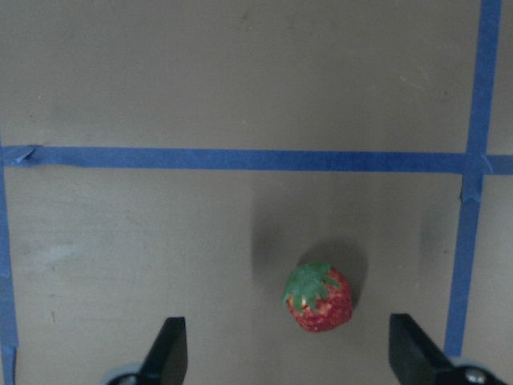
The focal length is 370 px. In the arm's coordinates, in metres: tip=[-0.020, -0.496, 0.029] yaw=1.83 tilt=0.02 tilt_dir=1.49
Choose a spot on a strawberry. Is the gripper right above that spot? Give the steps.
Strawberry: at (317, 292)
Spot straight below the gripper: (280, 298)
Error right in the image ≈ 0.015 m
Error up in the image ≈ 0.014 m
Image right, in the arm's axes = (cos(yaw), sin(yaw)) = (cos(1.83), sin(1.83)) = (-0.256, 0.967)
Image up, in the arm's axes = (-sin(yaw), cos(yaw)) = (-0.967, -0.256)
Move = error right × image right + error up × image up = 0.015 × (-0.256, 0.967) + 0.014 × (-0.967, -0.256) = (-0.017, 0.011) m
Target = tip + move = (-0.020, -0.496) + (-0.017, 0.011) = (-0.037, -0.485) m
Distance to move = √((-0.017)² + 0.011²) = 0.02025 m
Lined up (within 0.02 m)? 0.02025 ≥ 0.02, so no
